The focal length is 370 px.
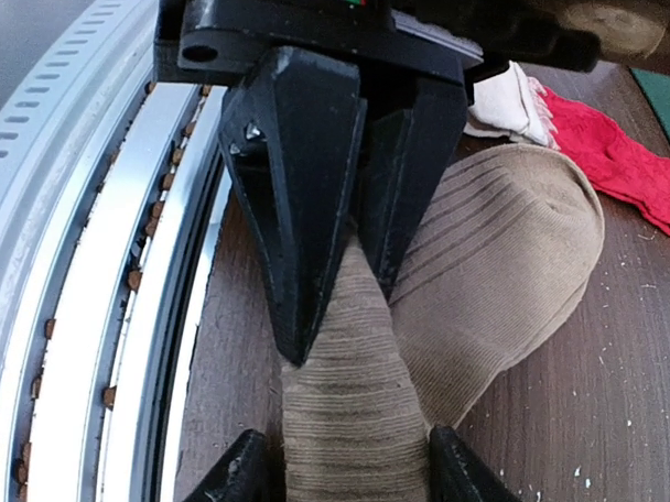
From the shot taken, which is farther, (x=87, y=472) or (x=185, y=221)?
(x=185, y=221)

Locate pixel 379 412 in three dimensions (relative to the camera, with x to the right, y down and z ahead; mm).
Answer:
(11, 39, 84)

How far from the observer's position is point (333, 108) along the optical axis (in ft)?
0.242

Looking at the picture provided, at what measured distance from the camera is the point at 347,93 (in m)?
0.074

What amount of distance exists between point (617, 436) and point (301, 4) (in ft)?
0.682

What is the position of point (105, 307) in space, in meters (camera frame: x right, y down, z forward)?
(-0.081, 0.020, 0.115)

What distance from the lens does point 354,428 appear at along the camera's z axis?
83 mm

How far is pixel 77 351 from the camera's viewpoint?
0.345 ft

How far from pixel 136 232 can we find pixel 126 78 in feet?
0.310

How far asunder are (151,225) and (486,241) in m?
0.135

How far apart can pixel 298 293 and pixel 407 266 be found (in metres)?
0.060

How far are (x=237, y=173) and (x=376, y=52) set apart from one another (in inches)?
2.33

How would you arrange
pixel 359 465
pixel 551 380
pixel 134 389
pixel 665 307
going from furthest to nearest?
pixel 665 307 > pixel 551 380 > pixel 134 389 > pixel 359 465

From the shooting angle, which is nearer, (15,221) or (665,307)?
(15,221)

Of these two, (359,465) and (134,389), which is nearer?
(359,465)

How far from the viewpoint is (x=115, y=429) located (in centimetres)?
9.9

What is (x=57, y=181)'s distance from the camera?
12.9 centimetres

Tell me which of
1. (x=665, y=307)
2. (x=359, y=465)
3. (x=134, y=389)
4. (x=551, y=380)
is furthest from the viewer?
(x=665, y=307)

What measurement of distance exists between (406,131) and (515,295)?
3.61 inches

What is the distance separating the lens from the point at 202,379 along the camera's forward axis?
112 millimetres

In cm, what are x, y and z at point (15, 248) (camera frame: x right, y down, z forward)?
(-12.8, -0.1, 11.2)

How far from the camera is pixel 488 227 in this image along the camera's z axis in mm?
150

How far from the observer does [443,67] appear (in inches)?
3.25
